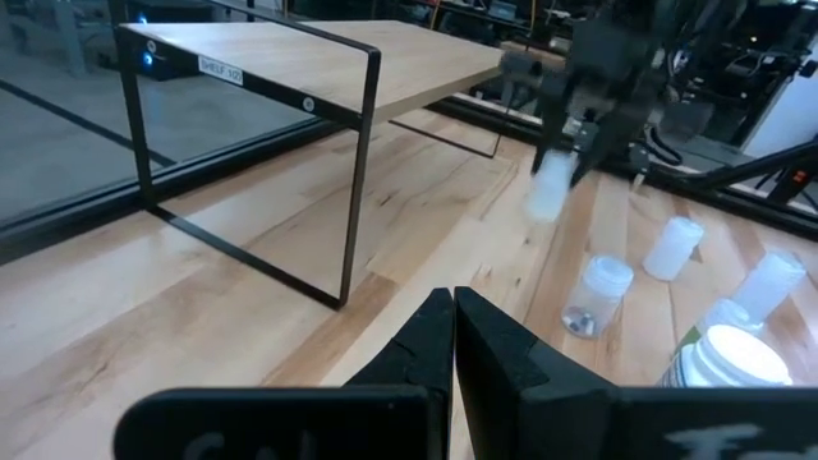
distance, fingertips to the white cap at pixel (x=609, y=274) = 24.2 cm
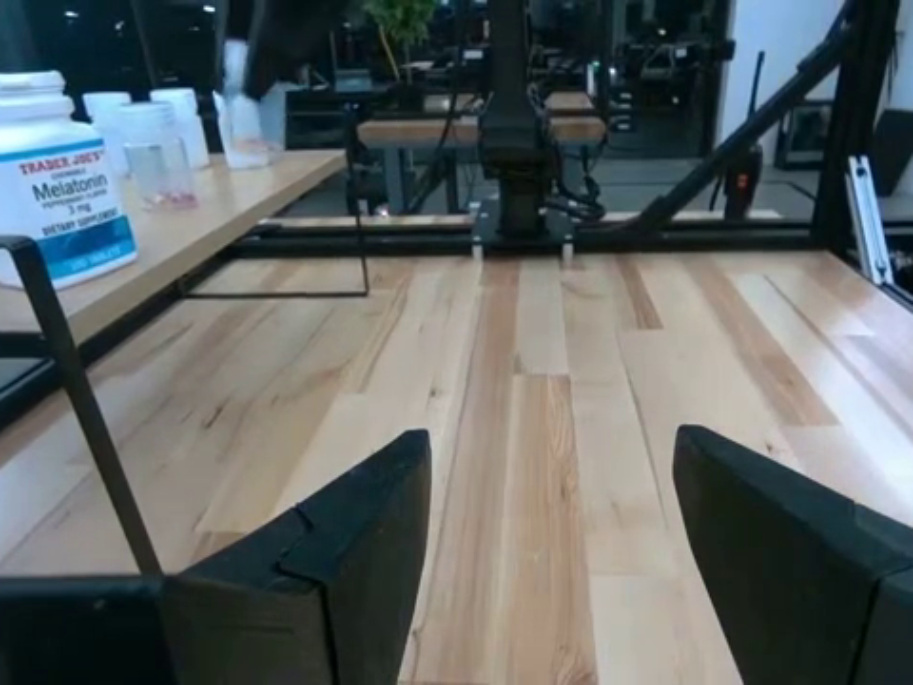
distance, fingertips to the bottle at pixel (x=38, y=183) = 25.4 cm
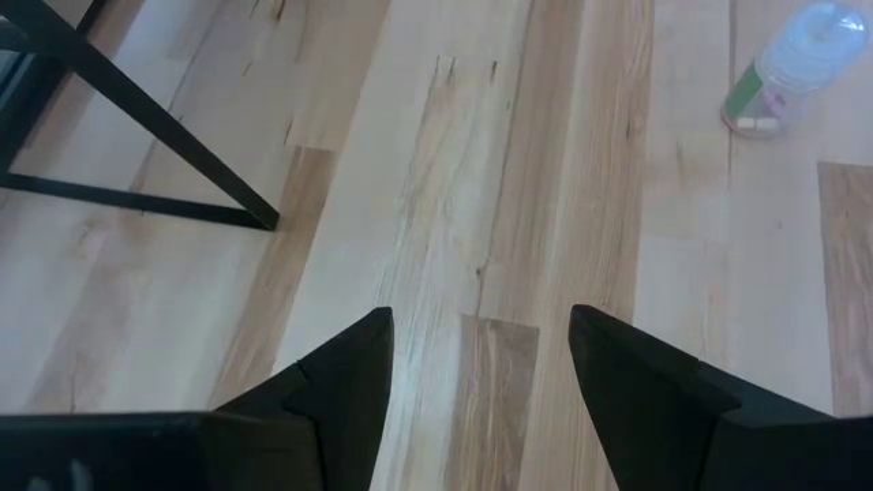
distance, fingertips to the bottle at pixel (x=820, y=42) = 20.9 cm
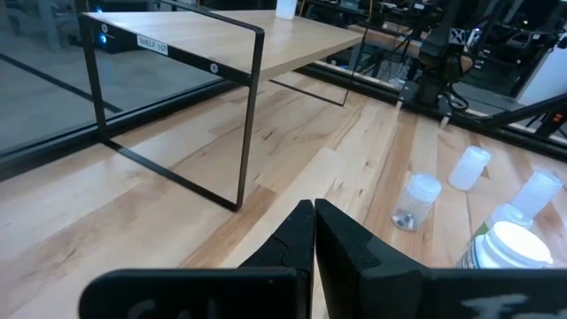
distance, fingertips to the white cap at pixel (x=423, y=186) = 24.0 cm
